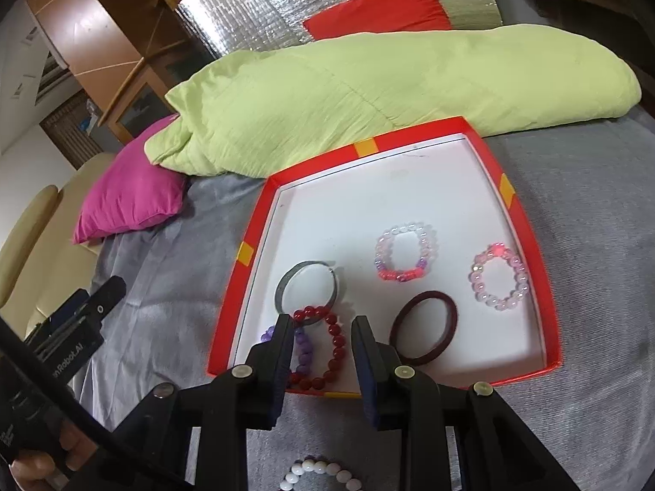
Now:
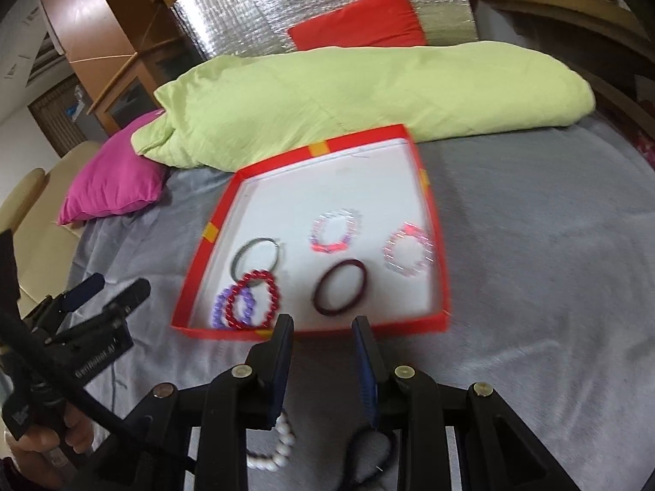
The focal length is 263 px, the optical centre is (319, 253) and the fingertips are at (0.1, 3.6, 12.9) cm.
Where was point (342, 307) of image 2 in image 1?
[428, 355]
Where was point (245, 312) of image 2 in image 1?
[300, 358]
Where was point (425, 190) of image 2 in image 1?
[508, 198]
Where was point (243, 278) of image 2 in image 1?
[293, 314]
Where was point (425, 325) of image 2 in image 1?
[528, 371]
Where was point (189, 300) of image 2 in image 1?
[227, 338]
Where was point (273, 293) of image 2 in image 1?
[336, 336]
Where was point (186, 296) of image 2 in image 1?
[223, 332]
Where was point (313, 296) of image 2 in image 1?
[390, 340]
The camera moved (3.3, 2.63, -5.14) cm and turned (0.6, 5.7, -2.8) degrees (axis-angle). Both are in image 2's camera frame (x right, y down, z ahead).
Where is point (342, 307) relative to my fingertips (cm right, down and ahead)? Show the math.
Match in image 1: (428, 355)
Lens distortion: too large to triangulate
Depth by eye ≈ 20.5 cm
Right of the camera = (x − centre x) × depth ÷ focal length = (342 − 319) × 20.5 ÷ 263 = 1.8 cm
Down from the camera = (y − centre y) × depth ÷ focal length = (307 − 253) × 20.5 ÷ 263 = 4.2 cm
From the fingertips = (right, down, depth) − fingertips = (1.8, 4.2, 20.5) − (0.1, 3.6, 12.9) = (1.7, 0.6, 7.6) cm
If I closed now, would that point be between the fingertips? no
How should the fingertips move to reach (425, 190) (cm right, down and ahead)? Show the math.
Match in image 1: (508, 198)
Lens distortion: too large to triangulate
Depth by eye ≈ 22.3 cm
Right of the camera ≈ 9.7 cm
Down from the camera ≈ -5.8 cm
From the fingertips = (right, down, depth) − fingertips = (9.7, -5.8, 22.3) − (0.1, 3.6, 12.9) = (9.6, -9.4, 9.4) cm
If I closed now, would that point be between the fingertips? no
